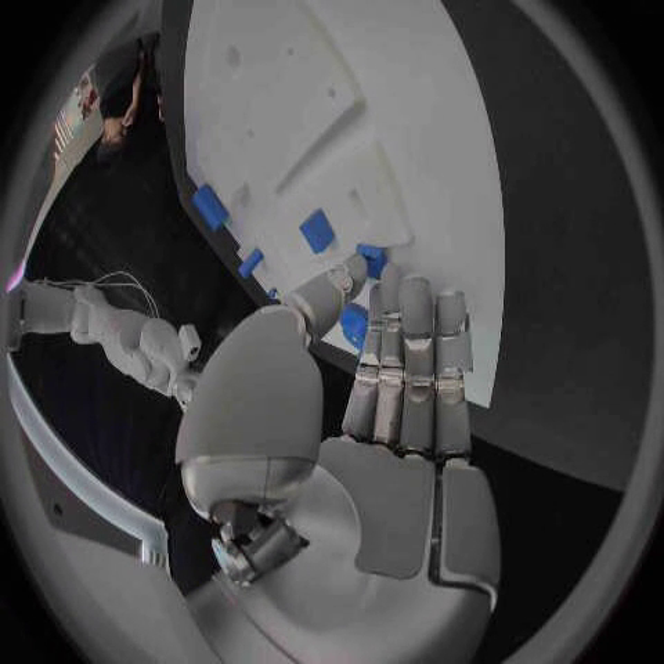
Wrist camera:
depth of point x=486, y=354
A) 19.3 cm B) 11.9 cm
B
depth of point x=382, y=186
A) 4.2 cm B) 8.6 cm C) 6.0 cm
B
depth of point x=249, y=183
A) 16.3 cm B) 29.5 cm
A
depth of point x=204, y=323
A) 30.8 cm B) 63.3 cm
B
depth of point x=238, y=159
A) 7.2 cm B) 1.9 cm C) 14.2 cm D) 3.7 cm
C
